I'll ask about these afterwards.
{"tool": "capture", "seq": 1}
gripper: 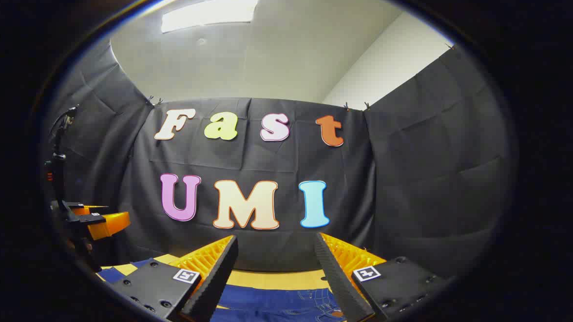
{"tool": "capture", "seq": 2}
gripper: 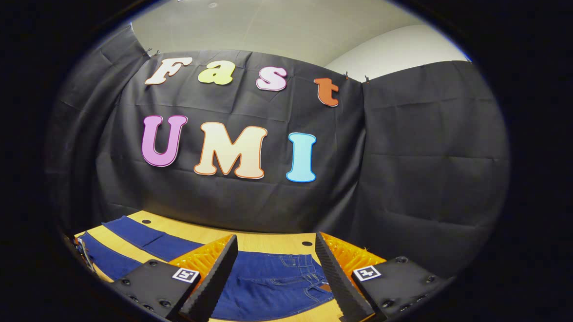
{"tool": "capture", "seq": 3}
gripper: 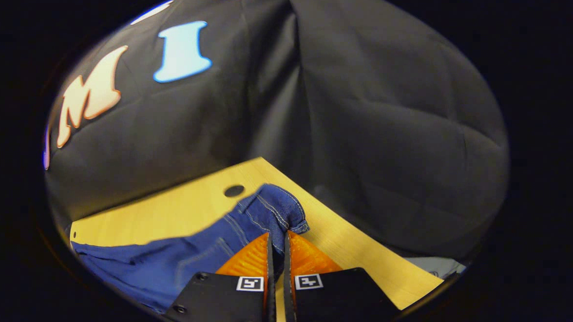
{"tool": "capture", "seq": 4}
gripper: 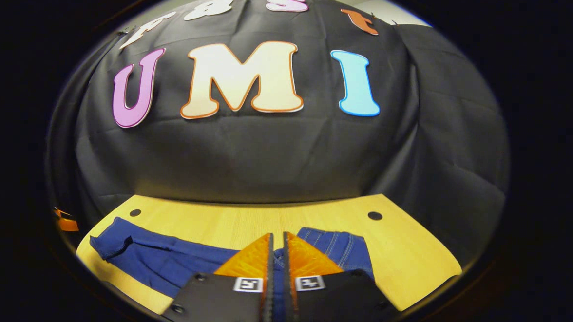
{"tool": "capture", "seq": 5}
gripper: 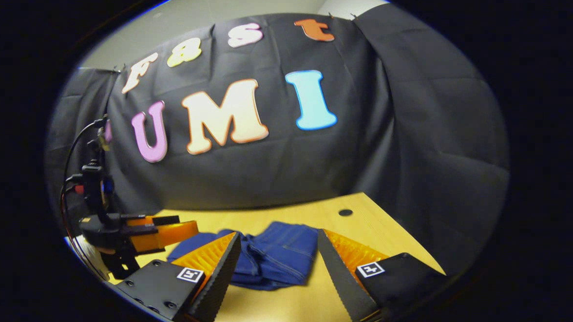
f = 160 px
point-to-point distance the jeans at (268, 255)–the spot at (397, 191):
799 mm
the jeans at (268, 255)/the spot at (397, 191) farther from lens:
the spot at (397, 191)
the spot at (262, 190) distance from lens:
662 mm
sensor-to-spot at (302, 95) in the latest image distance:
601 mm
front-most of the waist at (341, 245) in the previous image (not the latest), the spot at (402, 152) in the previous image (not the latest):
the waist at (341, 245) in the previous image (not the latest)
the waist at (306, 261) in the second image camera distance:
519 mm
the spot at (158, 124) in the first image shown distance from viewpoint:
729 mm
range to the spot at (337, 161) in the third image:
600 mm
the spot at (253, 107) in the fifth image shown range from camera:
601 mm
